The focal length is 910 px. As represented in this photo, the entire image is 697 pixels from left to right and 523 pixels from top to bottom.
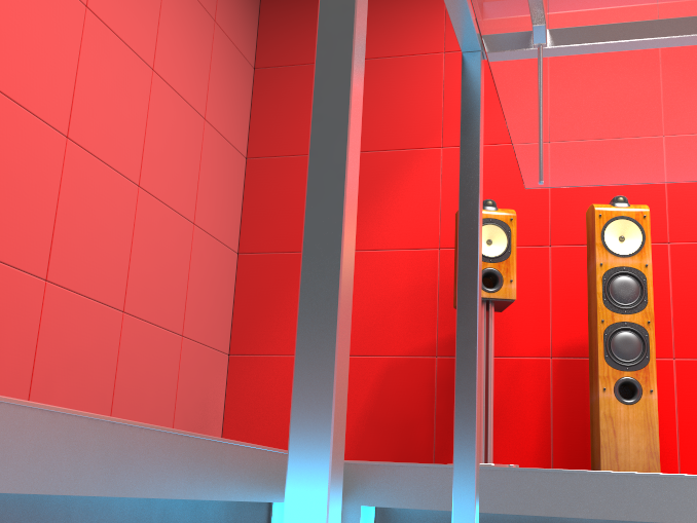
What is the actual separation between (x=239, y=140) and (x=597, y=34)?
12.8ft

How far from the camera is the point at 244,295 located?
4406 mm

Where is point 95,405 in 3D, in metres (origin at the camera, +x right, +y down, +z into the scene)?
(-0.89, 0.51, 3.23)

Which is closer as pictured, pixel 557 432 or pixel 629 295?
pixel 629 295

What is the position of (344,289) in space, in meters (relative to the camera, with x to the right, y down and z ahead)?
(0.00, 0.02, 0.52)

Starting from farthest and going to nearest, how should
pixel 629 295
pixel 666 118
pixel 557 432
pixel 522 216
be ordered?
pixel 522 216, pixel 557 432, pixel 629 295, pixel 666 118

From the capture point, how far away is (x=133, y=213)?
350 cm

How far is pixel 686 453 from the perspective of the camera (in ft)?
12.1

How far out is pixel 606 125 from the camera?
869 millimetres

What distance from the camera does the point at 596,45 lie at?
72 cm

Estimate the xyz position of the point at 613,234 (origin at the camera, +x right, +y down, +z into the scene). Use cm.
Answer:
(100, -10, 345)

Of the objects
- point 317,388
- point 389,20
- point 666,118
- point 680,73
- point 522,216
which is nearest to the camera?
point 317,388

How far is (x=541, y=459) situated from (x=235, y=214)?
6.02 ft

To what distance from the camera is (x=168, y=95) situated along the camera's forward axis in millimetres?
3796

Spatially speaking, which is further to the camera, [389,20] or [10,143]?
[389,20]

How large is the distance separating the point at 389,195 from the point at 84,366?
5.72ft

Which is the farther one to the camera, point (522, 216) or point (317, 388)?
point (522, 216)

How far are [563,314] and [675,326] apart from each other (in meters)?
0.46

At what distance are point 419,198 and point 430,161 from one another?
0.19 meters

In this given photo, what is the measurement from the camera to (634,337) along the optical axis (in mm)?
3326

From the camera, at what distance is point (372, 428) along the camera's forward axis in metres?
4.06

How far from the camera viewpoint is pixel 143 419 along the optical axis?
3.55 meters

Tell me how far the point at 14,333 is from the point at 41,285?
0.20 m
